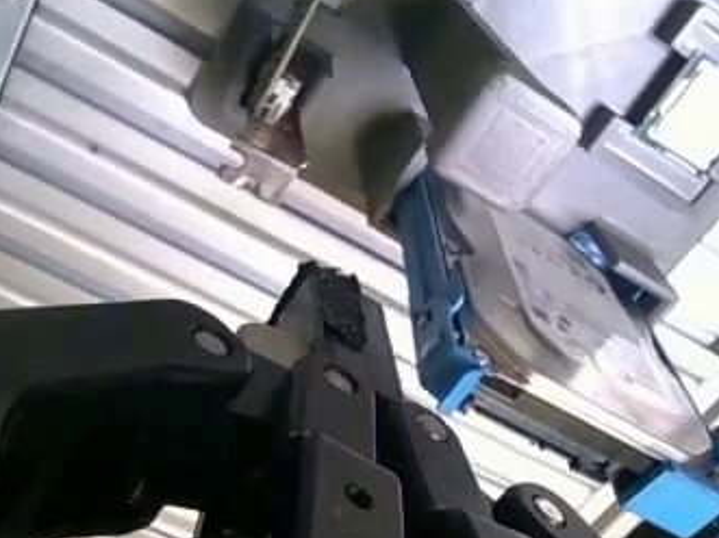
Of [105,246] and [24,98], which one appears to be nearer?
[24,98]

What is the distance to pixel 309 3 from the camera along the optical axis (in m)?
0.257

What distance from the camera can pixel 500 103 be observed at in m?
0.208

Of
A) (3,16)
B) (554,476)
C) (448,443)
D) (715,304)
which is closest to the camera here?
(448,443)

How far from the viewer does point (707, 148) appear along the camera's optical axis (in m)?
0.351

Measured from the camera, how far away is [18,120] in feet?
1.139

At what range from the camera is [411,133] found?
0.331 metres

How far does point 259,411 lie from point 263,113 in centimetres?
17.3

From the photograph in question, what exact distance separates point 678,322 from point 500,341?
20.3 centimetres

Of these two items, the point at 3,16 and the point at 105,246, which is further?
the point at 105,246

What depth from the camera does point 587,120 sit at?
1.165ft

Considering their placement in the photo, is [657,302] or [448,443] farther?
[657,302]

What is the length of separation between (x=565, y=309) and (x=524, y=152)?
95mm

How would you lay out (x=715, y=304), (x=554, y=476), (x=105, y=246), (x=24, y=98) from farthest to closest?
1. (x=554, y=476)
2. (x=715, y=304)
3. (x=105, y=246)
4. (x=24, y=98)

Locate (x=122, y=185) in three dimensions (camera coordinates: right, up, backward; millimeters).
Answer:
(-100, 35, -362)

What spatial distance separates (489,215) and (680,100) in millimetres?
87

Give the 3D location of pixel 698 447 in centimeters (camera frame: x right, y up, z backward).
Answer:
(10.2, -5.5, -26.2)

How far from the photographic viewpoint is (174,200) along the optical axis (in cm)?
36.8

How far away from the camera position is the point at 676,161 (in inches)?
13.98

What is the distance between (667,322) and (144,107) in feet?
0.840

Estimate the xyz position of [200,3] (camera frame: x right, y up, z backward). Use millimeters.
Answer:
(-60, 100, -333)

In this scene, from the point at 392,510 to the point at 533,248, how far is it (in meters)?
0.249

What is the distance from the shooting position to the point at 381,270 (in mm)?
388
